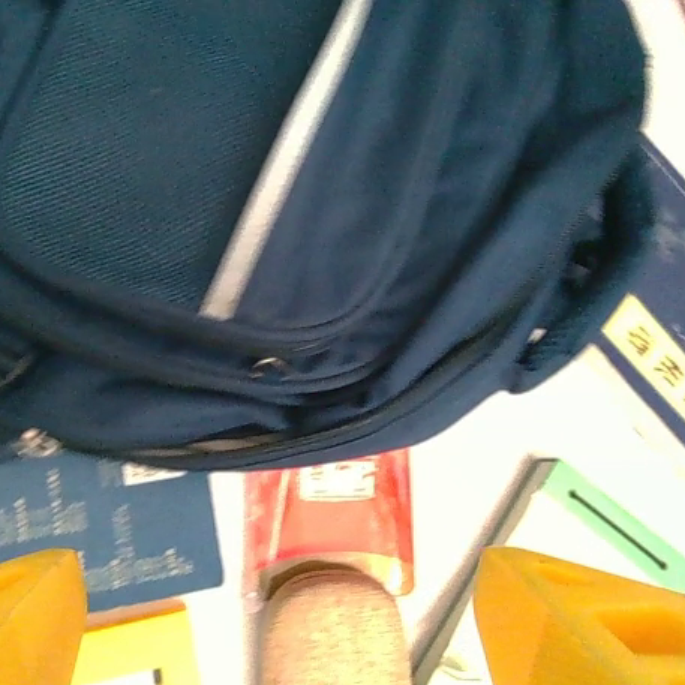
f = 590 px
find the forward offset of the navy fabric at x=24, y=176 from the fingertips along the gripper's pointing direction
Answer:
144 millimetres
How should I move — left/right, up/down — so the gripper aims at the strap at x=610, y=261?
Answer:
right: 136 millimetres, then up: 4 millimetres
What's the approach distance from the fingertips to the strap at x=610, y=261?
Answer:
164 millimetres
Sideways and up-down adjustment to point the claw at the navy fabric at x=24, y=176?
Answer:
left: 89 millimetres, then up: 41 millimetres
